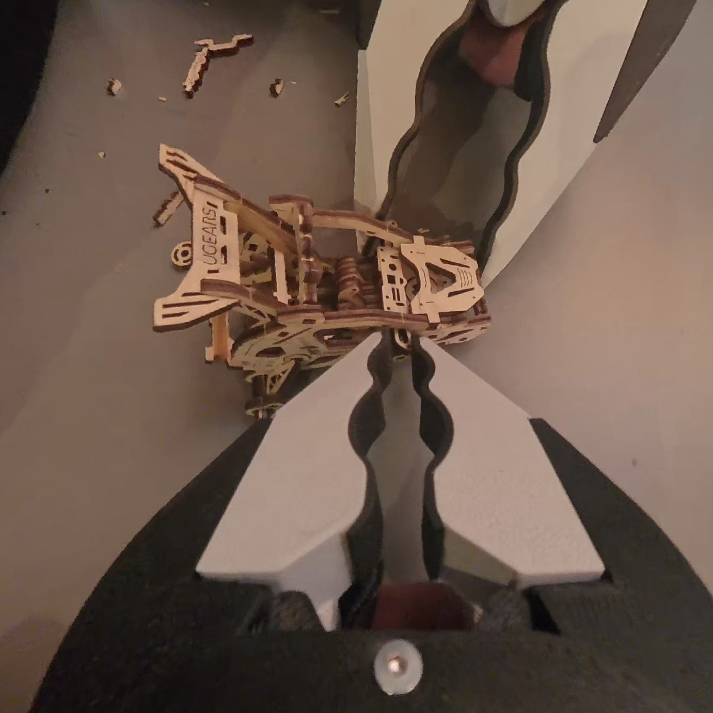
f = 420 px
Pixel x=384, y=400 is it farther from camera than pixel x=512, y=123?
no

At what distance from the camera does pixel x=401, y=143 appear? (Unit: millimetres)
146 millimetres

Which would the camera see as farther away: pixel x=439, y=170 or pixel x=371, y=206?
pixel x=439, y=170

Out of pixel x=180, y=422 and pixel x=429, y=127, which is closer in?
pixel x=180, y=422

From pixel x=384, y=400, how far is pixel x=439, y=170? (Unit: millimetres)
116 millimetres

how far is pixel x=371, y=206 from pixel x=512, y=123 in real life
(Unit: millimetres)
103 millimetres

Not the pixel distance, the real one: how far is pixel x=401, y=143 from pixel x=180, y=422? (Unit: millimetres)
136 millimetres

